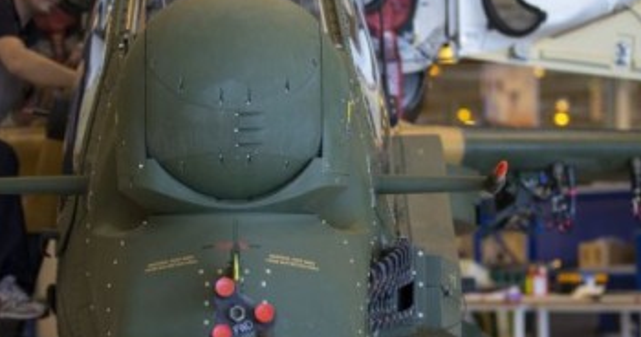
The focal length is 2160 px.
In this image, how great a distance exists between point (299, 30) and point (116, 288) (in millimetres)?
865

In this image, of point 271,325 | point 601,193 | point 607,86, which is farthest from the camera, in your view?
point 607,86

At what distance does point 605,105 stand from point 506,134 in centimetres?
3043

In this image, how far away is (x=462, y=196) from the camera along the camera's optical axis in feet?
29.5

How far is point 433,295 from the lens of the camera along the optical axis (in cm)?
632

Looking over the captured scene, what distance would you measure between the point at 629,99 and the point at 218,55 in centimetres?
2927

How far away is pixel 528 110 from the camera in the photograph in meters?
21.7

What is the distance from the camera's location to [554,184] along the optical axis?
9.99 metres

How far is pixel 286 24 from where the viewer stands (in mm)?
5876

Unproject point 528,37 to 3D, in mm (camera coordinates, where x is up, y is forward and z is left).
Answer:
(625, 10310, -992)

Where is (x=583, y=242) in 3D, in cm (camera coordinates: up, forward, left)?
(-73, 2141, -260)

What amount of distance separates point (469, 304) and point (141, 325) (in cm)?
1140

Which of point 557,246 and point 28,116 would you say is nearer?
point 28,116

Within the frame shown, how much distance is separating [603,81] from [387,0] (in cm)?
3051

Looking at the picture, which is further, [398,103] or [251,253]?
[398,103]

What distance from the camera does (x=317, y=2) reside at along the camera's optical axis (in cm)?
712

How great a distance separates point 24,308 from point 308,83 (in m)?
2.01

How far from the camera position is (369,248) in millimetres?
6088

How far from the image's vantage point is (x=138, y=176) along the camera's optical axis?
580 centimetres

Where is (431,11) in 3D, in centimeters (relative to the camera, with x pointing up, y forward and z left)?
(73, 1010, -52)

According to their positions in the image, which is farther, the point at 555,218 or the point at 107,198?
the point at 555,218

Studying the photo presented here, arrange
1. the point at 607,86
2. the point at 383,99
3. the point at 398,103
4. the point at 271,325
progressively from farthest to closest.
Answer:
the point at 607,86
the point at 398,103
the point at 383,99
the point at 271,325

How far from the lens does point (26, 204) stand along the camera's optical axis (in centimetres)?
828
